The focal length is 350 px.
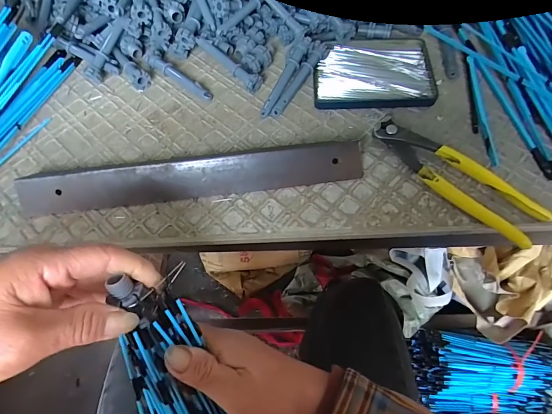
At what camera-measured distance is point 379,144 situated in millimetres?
352

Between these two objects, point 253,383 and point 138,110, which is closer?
point 253,383

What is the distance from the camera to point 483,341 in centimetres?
80.2

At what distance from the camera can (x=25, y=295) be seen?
0.603ft

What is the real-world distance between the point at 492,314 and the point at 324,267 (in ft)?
1.312

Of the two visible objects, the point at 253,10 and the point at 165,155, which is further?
the point at 253,10

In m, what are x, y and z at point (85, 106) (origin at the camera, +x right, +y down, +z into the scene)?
(-0.213, -0.113, 0.395)

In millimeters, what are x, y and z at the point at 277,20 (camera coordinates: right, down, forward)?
(2, -223, 421)

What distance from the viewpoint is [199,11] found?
1.350 ft

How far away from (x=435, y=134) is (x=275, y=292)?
759 millimetres

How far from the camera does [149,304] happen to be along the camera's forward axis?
0.766ft

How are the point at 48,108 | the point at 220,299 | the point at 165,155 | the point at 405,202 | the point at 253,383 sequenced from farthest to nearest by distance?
the point at 220,299
the point at 48,108
the point at 165,155
the point at 405,202
the point at 253,383

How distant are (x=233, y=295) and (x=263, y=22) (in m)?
0.807

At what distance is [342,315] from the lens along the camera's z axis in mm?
470

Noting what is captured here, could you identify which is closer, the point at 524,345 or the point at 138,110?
the point at 138,110

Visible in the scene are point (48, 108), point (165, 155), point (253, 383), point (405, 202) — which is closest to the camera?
point (253, 383)

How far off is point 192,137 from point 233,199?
88 millimetres

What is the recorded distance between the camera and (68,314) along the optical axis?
0.645 feet

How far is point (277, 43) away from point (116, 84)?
19.8 centimetres

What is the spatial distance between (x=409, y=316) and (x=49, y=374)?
954mm

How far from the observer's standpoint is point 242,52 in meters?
0.403

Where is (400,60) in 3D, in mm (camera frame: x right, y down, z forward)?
(140, -165, 396)

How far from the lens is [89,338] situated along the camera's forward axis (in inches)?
7.93
